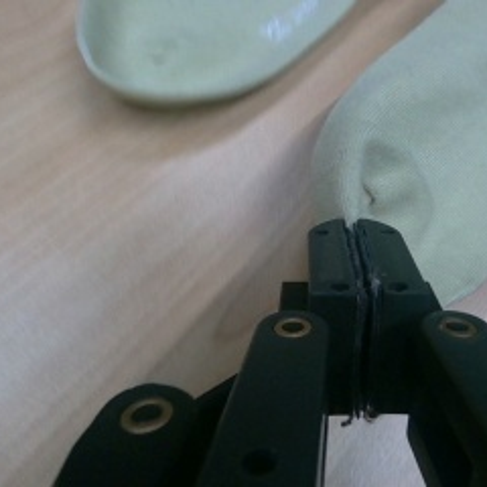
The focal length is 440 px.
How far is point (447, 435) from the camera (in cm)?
6.7
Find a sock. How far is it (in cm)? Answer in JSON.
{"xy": [169, 51], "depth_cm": 16.7}
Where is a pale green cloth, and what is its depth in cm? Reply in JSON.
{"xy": [467, 126], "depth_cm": 14.4}
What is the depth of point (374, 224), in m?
0.107
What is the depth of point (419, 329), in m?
0.075
